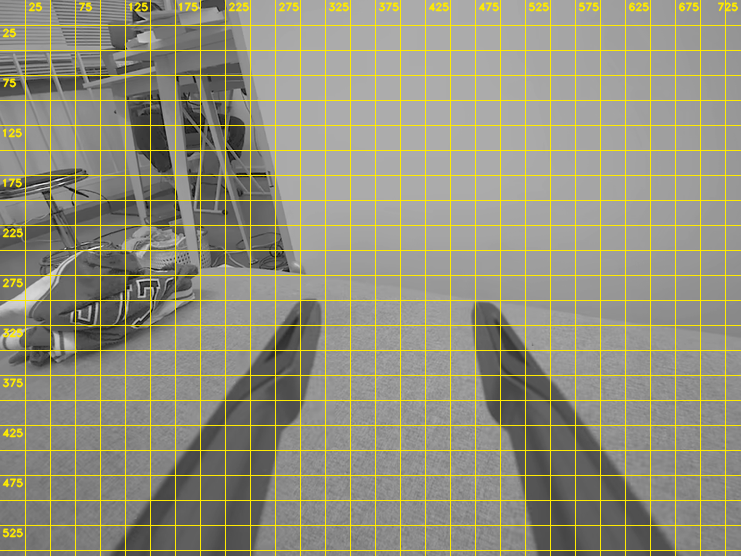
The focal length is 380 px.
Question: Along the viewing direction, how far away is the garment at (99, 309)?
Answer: 37.8 cm

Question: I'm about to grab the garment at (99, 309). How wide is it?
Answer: 10.3 cm

